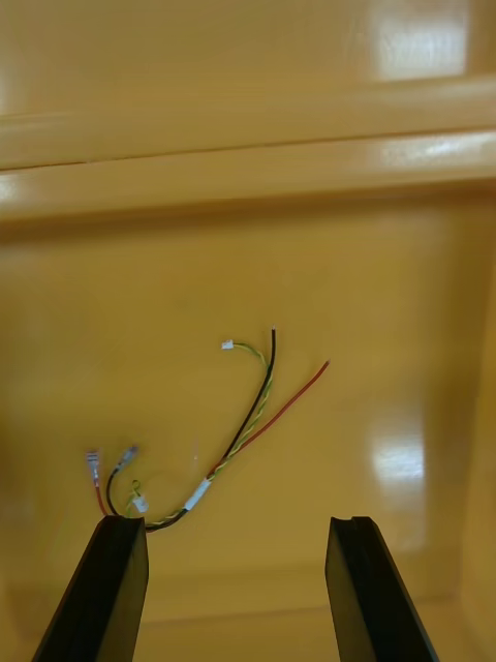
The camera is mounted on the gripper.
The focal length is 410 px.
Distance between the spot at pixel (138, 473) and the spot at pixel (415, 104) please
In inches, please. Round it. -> Approximately 9 inches
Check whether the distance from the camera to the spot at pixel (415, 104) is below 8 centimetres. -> No
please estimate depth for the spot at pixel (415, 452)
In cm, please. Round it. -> Approximately 24 centimetres
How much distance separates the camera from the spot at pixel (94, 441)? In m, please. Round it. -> Approximately 0.23 metres
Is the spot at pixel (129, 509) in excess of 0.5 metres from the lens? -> No
